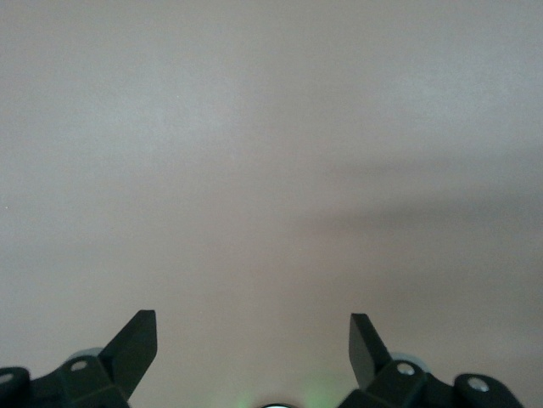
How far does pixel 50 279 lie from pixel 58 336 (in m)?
0.121

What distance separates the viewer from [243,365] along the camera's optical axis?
2.178 ft

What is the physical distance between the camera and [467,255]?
24.31 inches

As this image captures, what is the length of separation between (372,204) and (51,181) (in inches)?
23.16

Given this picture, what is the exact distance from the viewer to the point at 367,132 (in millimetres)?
576

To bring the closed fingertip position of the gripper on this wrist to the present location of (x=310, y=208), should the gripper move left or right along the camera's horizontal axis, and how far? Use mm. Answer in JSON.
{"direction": "right", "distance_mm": 78}

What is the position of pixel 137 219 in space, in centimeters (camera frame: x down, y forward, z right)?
(2.2, 60.8, -25.3)

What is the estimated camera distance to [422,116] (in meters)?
0.570

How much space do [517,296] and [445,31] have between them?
20.05 inches

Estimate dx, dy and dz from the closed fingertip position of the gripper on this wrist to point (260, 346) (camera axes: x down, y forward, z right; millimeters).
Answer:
(215, 491, -18)

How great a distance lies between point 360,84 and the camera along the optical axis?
56.1 centimetres

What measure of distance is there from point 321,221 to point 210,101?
289 mm

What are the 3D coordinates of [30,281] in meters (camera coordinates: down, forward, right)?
(0.143, 0.631, -0.471)

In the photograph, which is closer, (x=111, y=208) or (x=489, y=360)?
(x=111, y=208)

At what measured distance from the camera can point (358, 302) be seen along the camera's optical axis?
636mm

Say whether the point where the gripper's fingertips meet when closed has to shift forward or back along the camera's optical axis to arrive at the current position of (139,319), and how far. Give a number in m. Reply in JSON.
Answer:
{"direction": "back", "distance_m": 0.028}

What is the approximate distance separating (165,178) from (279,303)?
320mm

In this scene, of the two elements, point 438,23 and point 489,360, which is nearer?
point 438,23

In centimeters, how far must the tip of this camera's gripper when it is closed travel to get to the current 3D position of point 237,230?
45.1

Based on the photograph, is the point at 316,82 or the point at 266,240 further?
the point at 266,240

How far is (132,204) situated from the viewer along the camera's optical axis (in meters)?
0.602

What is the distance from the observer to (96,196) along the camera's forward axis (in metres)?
0.600

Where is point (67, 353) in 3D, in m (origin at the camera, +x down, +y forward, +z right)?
(0.294, 0.660, -0.419)

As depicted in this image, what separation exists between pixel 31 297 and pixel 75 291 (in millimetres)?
87

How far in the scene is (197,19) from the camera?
54.2cm
